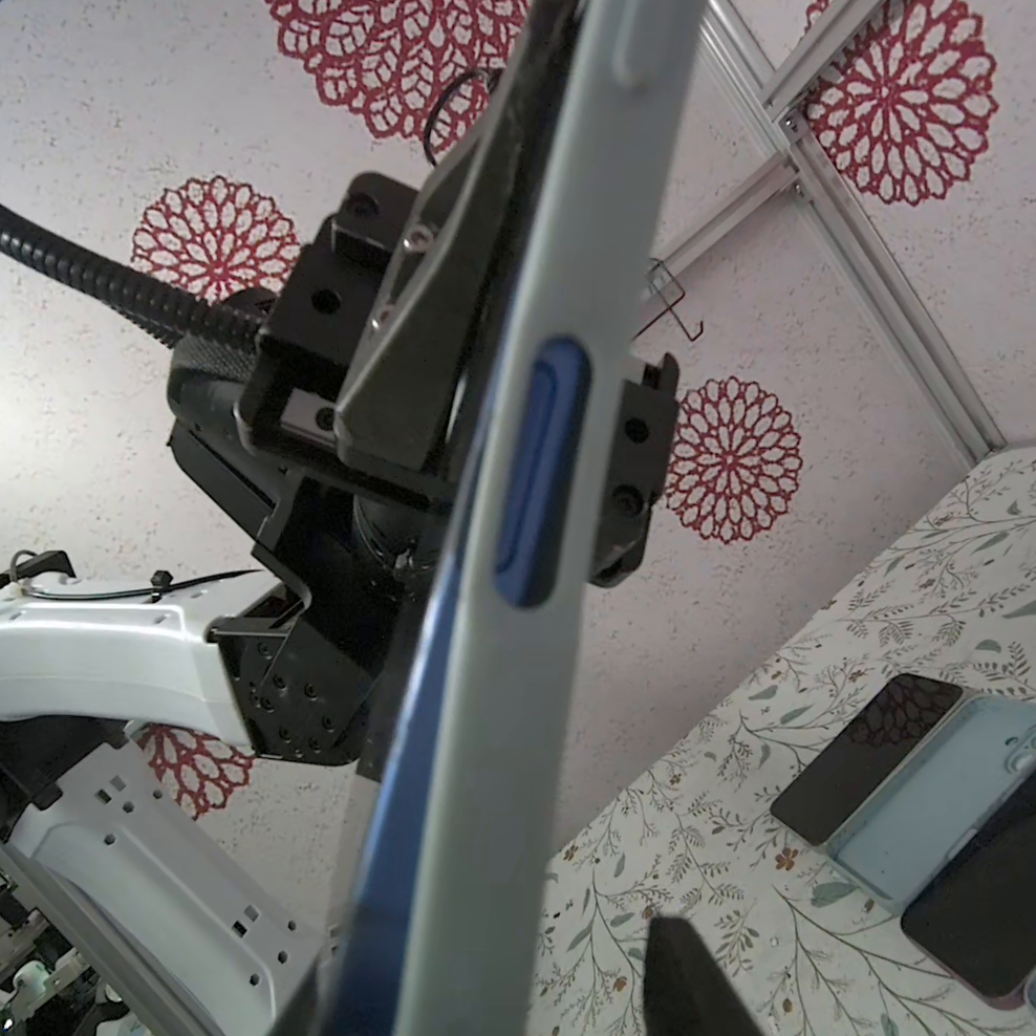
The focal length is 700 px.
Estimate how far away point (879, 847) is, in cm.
43.5
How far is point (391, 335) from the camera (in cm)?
13.9
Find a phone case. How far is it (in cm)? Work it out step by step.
Pixel: (905, 832)
Opposite edges: (857, 883), (1025, 703)
Apparent span = √((1025 - 857)² + (883 - 703)²) = 246 px
Physical span ≈ 15.3 cm
Depth = focal length × physical span / apparent span = 700 × 15.3 / 246 = 43.5 cm
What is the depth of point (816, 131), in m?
0.739
